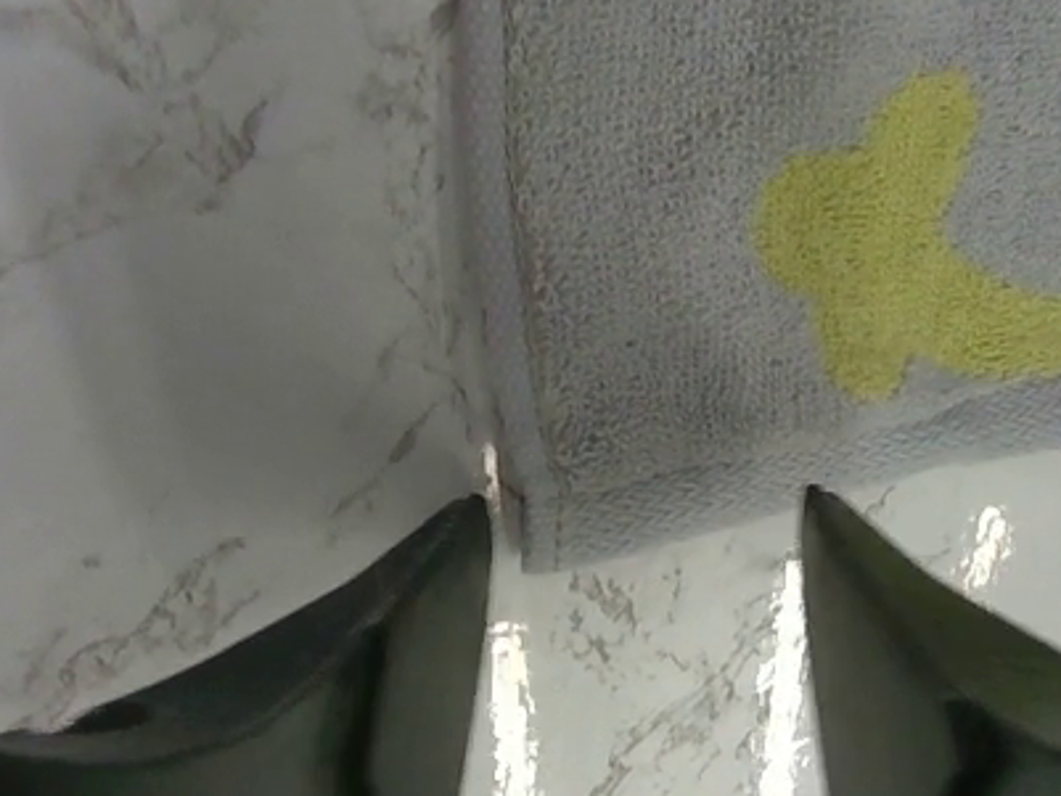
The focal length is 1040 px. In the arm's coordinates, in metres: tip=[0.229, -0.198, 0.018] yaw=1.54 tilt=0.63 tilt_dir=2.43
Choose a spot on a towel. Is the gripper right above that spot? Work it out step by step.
Towel: pixel (932, 109)
Going straight down, the gripper lands at: (614, 494)
Offset right in the picture ≈ 0.050 m
Offset up in the picture ≈ 0.054 m
Picture right, in the arm's axes = (cos(yaw), sin(yaw)) = (cos(1.54), sin(1.54)) = (0.031, 1.000)
Picture up, in the arm's axes = (-sin(yaw), cos(yaw)) = (-1.000, 0.031)
Move = offset right · picture right + offset up · picture up = 0.050 · (0.031, 1.000) + 0.054 · (-1.000, 0.031) = (-0.052, 0.052) m
New position = tip + move = (0.229, -0.198) + (-0.052, 0.052) = (0.177, -0.146) m
Length of the move = √((-0.052)² + 0.052²) = 0.074 m
Lined up (within 0.02 m)? 0.074 ≥ 0.02, so no
